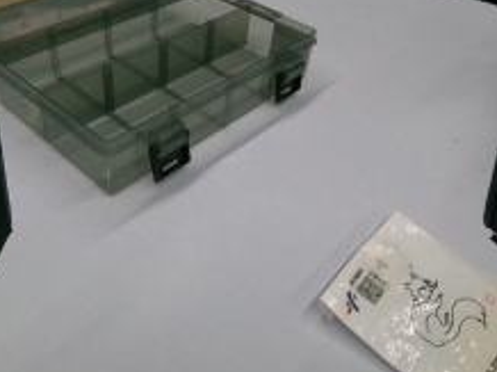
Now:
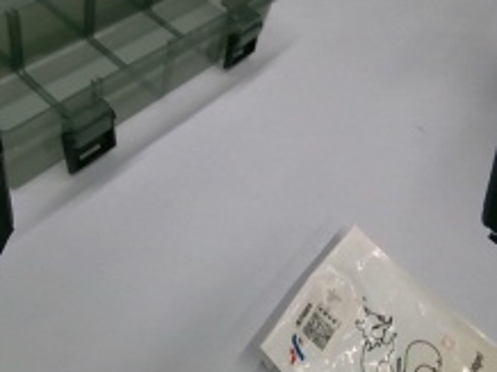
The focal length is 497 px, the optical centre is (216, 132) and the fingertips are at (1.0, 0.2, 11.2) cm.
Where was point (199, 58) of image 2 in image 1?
[253, 97]
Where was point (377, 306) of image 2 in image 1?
[422, 272]
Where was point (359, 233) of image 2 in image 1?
[401, 217]
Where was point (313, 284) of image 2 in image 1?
[363, 254]
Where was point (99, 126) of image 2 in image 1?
[177, 141]
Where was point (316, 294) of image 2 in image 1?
[366, 262]
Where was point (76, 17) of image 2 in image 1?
[153, 73]
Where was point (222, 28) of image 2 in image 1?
[270, 67]
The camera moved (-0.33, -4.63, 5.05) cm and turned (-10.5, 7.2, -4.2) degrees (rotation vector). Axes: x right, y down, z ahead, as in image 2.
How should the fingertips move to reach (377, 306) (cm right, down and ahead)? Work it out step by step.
Same point in image 1: (422, 272)
Lens distortion: small
With the camera's turn undone = (422, 272) rotated by (10.5, -7.2, 4.2) degrees = (340, 185)
Parallax in y = 185 − 306 = -121 px
Pixels from centre = 185 − 132 = 53 px
Depth = (focal length × move down − pixels from centre × move ahead) / parallax = (497 × (-4.63) − 53 × 5.05) / (-121) = (-2301.11 − 267.65) / (-121) = -2568.76 / (-121) = 21.2 cm
Right of the camera = (x − centre x) × depth / focal length = (377 − 216) × 21.2 / 497 = 6.9 cm
Down from the camera = (y − centre y) × depth / focal length = (306 − 132) × 21.2 / 497 = 7.4 cm
From the fingertips = (right, down, depth) − fingertips = (6.9, 7.4, 21.2) − (1.0, 0.2, 11.2) = (5.9, 7.2, 10.0) cm
Between the fingers? no
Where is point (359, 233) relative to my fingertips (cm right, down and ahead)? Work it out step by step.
Same point in image 1: (401, 217)
Lens distortion: small
With the camera's turn undone = (401, 217) rotated by (10.5, -7.2, 4.2) degrees = (327, 134)
Parallax in y = 134 − 233 = -99 px
Pixels from centre = 134 − 132 = 2 px
Depth = (focal length × move down − pixels from centre × move ahead) / parallax = (497 × (-4.63) − 2 × 5.05) / (-99) = (-2301.11 − 10.1) / (-99) = -2311.21 / (-99) = 23.3 cm
Right of the camera = (x − centre x) × depth / focal length = (359 − 216) × 23.3 / 497 = 6.7 cm
Down from the camera = (y − centre y) × depth / focal length = (233 − 132) × 23.3 / 497 = 4.7 cm
From the fingertips = (right, down, depth) − fingertips = (6.7, 4.7, 23.3) − (1.0, 0.2, 11.2) = (5.7, 4.5, 12.1) cm
Between the fingers? no
